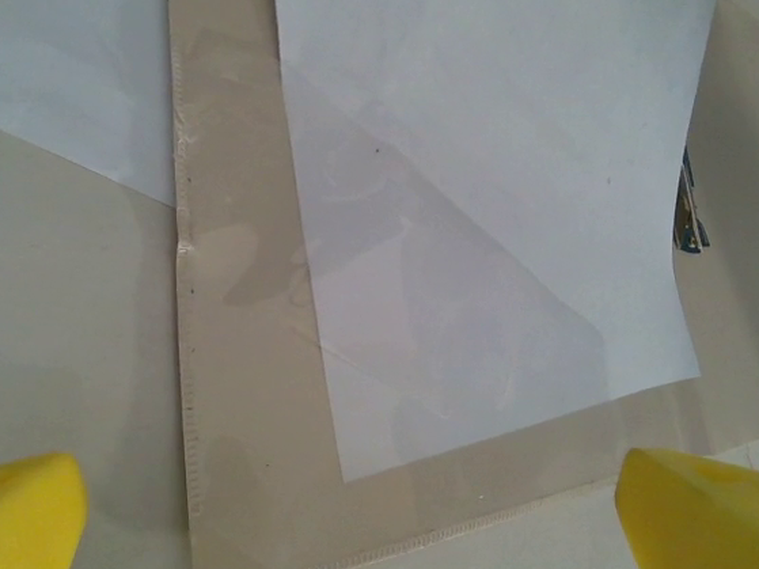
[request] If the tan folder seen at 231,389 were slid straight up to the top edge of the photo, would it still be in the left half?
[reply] Yes
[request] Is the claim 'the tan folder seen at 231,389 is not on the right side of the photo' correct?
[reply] Yes
